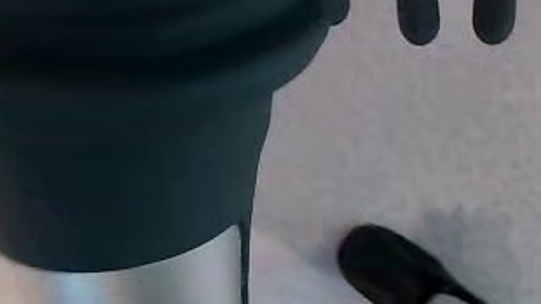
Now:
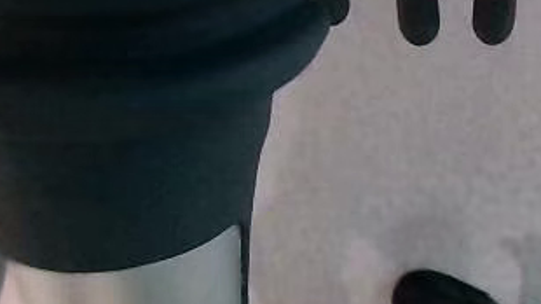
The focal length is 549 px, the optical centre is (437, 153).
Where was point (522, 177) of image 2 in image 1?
[500, 150]
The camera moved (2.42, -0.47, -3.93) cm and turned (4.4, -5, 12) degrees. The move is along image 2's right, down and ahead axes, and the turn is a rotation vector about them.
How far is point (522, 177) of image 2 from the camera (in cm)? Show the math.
In image 1: (500, 150)
Lens distortion: small
Without the rotation = (500, 150) rotated by (-4.4, 5, -12) degrees = (551, 174)
Disparity in x = 551 - 522 = 29 px
Pixels from centre = 551 - 437 = 114 px
Depth = (focal length * move right - pixels from centre * move ahead) / disparity = (549 * 2.42 - 114 * (-3.93)) / 29 = (1328.58 - (-448.02)) / 29 = 1776.6 / 29 = 61.3 cm
